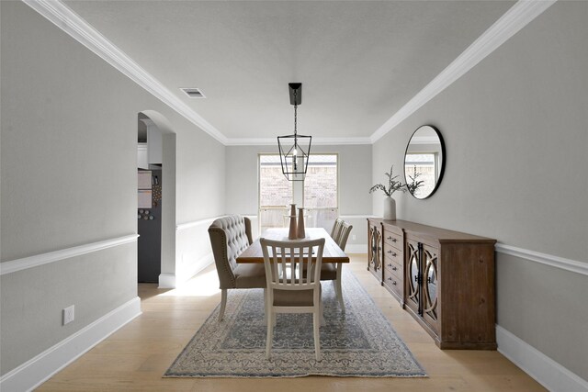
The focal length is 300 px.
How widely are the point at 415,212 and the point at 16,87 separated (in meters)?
3.99

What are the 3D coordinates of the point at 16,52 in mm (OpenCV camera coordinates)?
(-1636, -847, 1778)

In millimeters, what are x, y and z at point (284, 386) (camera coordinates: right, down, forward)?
(-60, 1191, 1876)

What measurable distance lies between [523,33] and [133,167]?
3.42 metres

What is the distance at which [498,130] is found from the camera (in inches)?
91.7

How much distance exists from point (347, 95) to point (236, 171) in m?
3.31

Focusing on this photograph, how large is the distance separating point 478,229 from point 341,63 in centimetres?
193

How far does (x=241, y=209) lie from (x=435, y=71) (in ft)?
14.6

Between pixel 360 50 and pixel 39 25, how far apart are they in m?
2.32

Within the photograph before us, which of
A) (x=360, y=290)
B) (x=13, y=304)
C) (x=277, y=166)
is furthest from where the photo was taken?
(x=277, y=166)

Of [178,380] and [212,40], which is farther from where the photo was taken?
[212,40]

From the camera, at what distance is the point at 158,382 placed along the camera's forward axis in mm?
1925

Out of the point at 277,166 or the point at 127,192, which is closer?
the point at 127,192

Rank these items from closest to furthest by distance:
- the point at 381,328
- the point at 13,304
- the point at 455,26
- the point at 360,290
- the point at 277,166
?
the point at 13,304
the point at 455,26
the point at 381,328
the point at 360,290
the point at 277,166

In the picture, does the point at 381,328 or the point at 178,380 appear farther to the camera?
the point at 381,328

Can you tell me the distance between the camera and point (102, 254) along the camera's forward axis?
253cm

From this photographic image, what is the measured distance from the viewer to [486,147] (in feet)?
8.11

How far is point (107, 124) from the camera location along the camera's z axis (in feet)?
8.59

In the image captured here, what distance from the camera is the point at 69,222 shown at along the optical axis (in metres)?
2.18

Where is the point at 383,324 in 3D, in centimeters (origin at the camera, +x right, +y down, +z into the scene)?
(82, 118, 276)

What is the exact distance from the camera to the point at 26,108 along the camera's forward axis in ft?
6.04

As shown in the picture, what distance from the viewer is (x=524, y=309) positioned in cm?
206

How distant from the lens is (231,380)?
1.94 m
